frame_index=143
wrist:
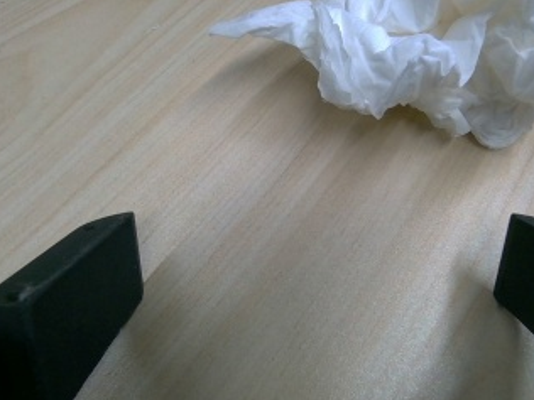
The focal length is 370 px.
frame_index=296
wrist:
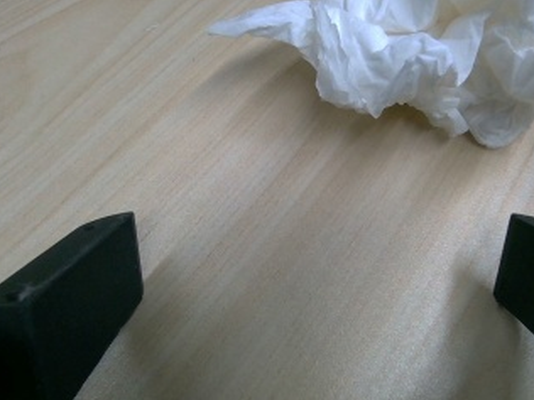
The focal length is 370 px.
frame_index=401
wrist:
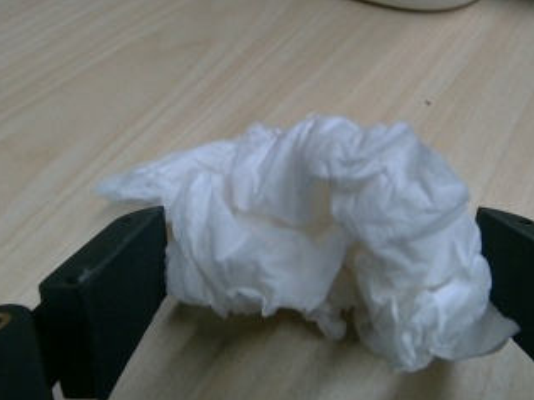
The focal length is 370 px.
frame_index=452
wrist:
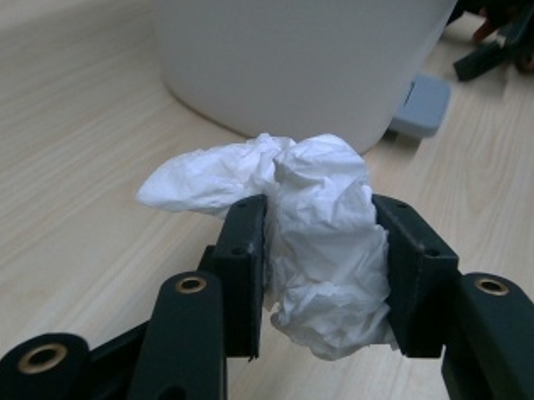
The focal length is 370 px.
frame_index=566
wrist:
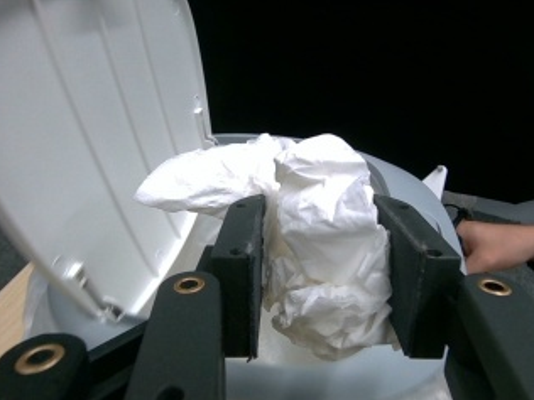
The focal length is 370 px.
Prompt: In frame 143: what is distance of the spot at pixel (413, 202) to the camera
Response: Approx. 11 centimeters

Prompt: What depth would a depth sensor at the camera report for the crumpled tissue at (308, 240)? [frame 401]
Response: Approx. 7 centimeters

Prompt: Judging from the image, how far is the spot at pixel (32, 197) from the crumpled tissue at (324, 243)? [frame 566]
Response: Approx. 10 centimeters

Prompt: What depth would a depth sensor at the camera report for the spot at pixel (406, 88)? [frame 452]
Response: Approx. 23 centimeters

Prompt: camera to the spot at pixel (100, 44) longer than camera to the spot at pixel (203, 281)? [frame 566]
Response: Yes

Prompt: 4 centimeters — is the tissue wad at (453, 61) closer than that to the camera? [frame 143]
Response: No

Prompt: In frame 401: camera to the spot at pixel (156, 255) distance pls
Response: Approx. 8 centimeters

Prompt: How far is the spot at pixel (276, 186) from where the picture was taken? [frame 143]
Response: Approx. 11 centimeters

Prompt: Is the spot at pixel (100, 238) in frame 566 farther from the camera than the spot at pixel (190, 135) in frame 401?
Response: Yes

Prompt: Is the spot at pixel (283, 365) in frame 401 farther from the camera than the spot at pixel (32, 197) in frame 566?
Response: No

